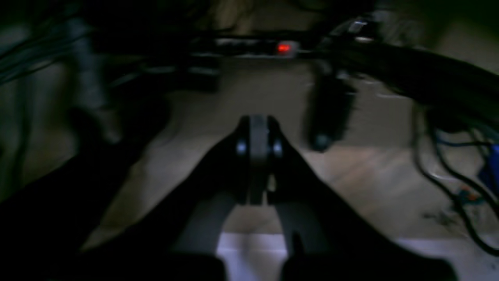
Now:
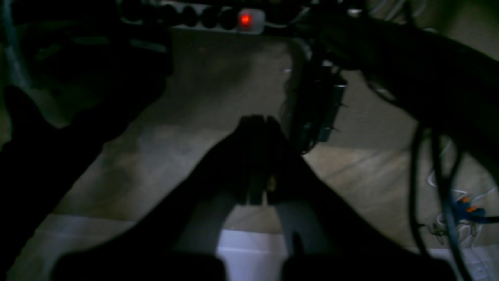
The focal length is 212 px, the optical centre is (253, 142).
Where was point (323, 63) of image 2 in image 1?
[337, 76]
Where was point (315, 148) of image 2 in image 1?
[333, 147]
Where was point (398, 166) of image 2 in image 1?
[403, 161]
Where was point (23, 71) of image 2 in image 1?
[97, 93]
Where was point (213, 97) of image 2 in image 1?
[247, 108]
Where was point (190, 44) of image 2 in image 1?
[231, 67]
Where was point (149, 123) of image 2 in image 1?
[192, 132]
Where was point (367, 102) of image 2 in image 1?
[373, 106]
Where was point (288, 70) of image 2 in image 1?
[310, 84]
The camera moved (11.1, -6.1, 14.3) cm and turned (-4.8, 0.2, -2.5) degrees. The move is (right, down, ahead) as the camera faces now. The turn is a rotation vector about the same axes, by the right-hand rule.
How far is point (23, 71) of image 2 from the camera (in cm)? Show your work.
Same point in image 1: (97, 93)
Lens distortion: too large to triangulate
Estimated depth ≈ 60.6 cm
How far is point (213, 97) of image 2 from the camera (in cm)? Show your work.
Same point in image 1: (247, 108)
Lens distortion: small
With the camera's turn undone = (247, 108) rotated by (4.8, -0.2, 2.5) degrees = (248, 89)
Disparity in x = 248 − 213 = 35 px
Pixels from centre = 248 − 253 = -5 px
Depth = (focal length × move right − pixels from centre × move ahead) ÷ disparity = (212 × 11.1 − (-5) × 14.3) ÷ 35 = (2353.2 − (-71.5)) ÷ 35 = 2424.7 ÷ 35 = 69.3 cm
